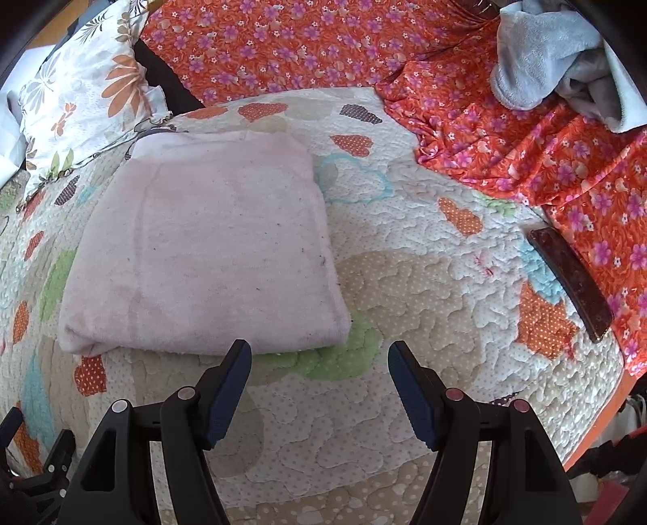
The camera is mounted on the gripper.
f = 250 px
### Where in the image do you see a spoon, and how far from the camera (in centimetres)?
No spoon in this image.

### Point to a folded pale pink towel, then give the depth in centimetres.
column 210, row 250, 14.4cm

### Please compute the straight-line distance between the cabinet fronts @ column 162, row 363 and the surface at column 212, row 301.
Not in the image.

